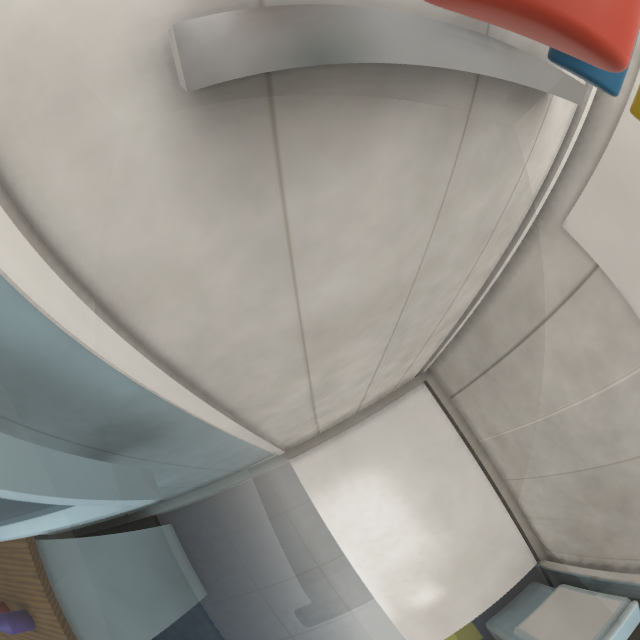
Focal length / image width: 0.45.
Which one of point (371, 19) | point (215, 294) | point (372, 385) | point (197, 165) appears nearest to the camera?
point (371, 19)

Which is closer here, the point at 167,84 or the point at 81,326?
the point at 167,84

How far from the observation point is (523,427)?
0.80m

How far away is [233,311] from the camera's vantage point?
278mm

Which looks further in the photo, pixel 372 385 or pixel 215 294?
pixel 372 385

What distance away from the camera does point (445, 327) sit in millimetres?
835

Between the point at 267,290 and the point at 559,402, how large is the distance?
34.45 inches

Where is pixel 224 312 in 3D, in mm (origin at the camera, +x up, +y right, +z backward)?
(7, -94, -271)

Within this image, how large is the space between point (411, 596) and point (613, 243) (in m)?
1.40

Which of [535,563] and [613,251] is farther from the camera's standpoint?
[535,563]

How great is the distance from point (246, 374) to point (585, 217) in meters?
0.71

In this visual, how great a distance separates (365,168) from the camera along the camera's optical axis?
0.704ft

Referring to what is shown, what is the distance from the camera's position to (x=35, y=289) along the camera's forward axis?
121 millimetres

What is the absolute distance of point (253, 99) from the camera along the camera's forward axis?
0.425ft

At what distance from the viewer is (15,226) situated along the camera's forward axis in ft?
0.29

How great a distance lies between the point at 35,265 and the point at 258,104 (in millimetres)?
168

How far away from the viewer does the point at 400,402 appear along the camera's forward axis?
1.24 m

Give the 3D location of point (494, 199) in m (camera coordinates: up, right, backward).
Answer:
(0.187, 0.270, -0.361)

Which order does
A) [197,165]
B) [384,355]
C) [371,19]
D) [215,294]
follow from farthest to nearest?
[384,355] → [215,294] → [197,165] → [371,19]

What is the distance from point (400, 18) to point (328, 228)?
0.616ft

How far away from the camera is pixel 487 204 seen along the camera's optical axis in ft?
1.19

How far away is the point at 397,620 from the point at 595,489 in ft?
3.09

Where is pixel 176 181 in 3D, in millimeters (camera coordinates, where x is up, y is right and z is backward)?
(86, -89, -148)
